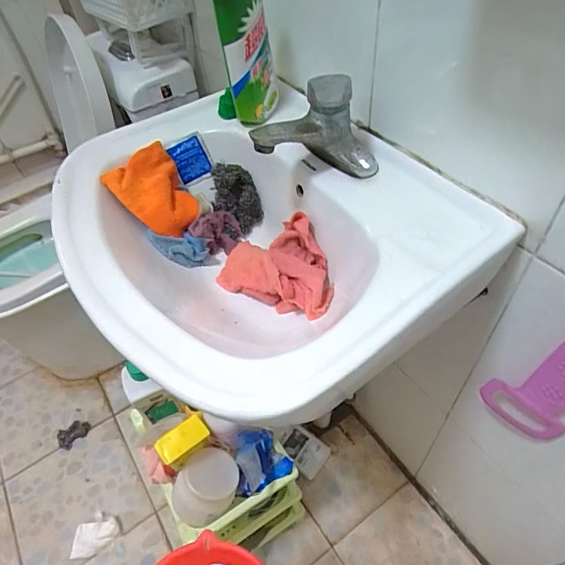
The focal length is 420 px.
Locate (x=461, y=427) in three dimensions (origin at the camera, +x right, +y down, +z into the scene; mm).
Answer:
(322, 261, 756)

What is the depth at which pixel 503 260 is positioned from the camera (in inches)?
17.85

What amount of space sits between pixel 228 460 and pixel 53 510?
631 millimetres

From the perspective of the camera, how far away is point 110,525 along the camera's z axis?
3.236ft

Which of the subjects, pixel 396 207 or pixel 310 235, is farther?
pixel 310 235

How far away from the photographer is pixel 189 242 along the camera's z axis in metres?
0.58

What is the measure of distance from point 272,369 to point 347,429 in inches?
32.49

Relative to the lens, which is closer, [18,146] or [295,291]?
[295,291]

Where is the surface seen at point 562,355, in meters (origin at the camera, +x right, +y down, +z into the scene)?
(0.288, 0.075, 0.431)

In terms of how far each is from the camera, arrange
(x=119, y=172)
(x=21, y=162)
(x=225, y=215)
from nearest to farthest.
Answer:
(x=119, y=172) < (x=225, y=215) < (x=21, y=162)

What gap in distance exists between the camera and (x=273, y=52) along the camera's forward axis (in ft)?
1.94

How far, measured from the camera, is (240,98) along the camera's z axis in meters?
0.59

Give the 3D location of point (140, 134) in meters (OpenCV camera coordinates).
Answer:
(-0.219, -0.227, 0.645)

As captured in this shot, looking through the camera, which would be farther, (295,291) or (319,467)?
(319,467)

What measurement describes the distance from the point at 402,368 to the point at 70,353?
0.92 meters

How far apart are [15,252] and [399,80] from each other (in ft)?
3.68

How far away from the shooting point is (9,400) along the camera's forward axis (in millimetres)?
1231

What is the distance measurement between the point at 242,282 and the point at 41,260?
894mm

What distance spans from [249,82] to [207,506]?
0.64 m

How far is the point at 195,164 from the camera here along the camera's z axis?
0.63 metres

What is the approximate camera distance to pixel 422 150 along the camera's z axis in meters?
0.61

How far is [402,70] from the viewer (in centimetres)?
51.1

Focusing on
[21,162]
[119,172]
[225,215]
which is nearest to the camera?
[119,172]
